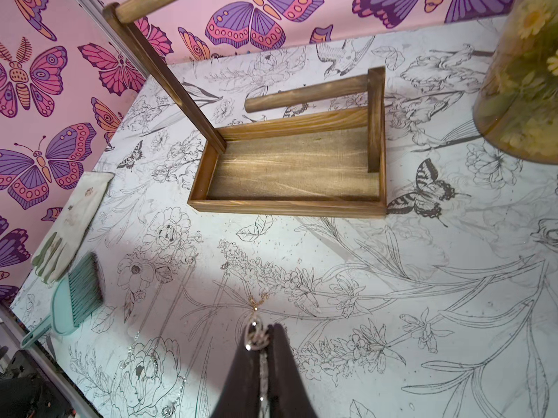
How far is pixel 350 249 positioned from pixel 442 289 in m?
0.10

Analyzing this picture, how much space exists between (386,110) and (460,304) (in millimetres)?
264

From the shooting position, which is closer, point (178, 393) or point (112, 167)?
point (178, 393)

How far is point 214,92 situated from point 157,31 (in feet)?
0.94

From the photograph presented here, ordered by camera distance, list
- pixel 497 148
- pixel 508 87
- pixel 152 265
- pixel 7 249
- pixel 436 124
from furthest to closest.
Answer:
pixel 7 249, pixel 152 265, pixel 436 124, pixel 497 148, pixel 508 87

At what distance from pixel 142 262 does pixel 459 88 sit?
57.6cm

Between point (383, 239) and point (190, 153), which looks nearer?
point (383, 239)

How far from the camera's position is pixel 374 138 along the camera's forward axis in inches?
11.07

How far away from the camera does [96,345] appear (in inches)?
15.07

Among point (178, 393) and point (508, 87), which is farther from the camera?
point (178, 393)

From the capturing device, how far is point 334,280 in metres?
0.31

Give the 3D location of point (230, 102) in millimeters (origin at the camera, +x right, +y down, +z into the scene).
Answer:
(-111, -222, 515)

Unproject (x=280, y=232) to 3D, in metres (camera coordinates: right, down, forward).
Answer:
(0.001, 0.032, 0.357)

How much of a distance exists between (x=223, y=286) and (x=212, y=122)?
0.34 metres

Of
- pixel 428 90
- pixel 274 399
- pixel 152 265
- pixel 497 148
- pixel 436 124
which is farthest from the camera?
pixel 152 265

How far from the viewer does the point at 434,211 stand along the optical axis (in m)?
0.30

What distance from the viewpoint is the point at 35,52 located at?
51.6 centimetres

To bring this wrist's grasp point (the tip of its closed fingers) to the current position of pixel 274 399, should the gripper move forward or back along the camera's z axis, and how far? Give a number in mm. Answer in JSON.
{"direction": "back", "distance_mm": 28}

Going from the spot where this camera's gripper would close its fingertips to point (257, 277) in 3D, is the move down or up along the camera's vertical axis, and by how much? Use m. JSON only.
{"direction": "down", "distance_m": 0.043}

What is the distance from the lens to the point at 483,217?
28.6cm

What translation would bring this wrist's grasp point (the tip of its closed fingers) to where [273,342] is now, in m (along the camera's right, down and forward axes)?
(0.004, -0.005, -0.012)

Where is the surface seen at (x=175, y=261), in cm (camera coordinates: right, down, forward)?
(-18.1, 8.4, 39.7)

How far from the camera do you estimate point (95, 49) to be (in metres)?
0.62

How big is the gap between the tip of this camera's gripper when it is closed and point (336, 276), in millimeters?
229

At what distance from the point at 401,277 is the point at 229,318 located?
0.23 metres

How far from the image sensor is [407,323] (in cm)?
26.8

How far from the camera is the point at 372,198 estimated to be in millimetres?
329
